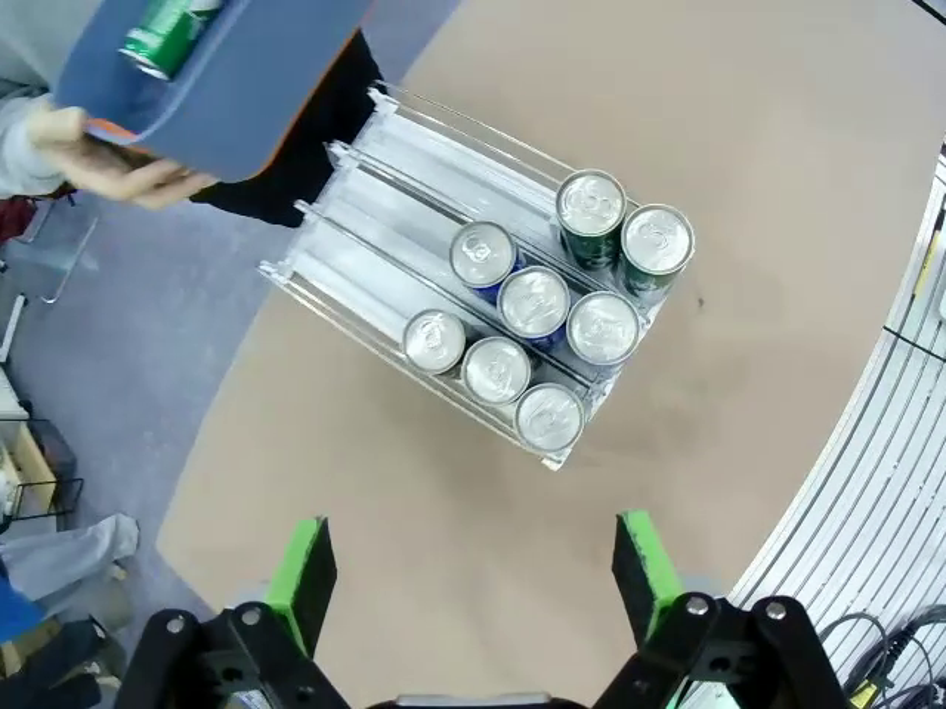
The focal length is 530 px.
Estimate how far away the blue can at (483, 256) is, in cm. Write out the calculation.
True size: about 4.9 cm
Opposite edges: (464, 283), (504, 230)
Size in pixels = sqrt((504 - 464)^2 + (283 - 230)^2) = 66 px
Depth = focal length * true size / size in pixels = 530 * 4.9 / 66 = 39.3 cm
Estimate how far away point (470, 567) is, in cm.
51.6
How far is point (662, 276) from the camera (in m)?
0.36
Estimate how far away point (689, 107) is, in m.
0.49
